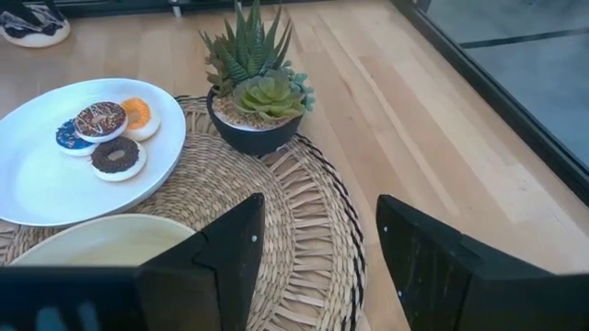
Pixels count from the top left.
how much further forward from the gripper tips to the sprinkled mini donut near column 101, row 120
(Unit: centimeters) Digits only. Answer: 19.8
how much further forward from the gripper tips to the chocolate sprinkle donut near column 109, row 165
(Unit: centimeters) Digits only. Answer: 17.7
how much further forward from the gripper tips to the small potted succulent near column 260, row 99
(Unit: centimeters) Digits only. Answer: 19.2
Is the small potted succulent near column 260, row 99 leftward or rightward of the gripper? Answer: left
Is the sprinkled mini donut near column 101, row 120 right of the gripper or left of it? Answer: left
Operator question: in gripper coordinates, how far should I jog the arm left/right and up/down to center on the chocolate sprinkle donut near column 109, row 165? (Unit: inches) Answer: 7.6 to the left, 1.9 down
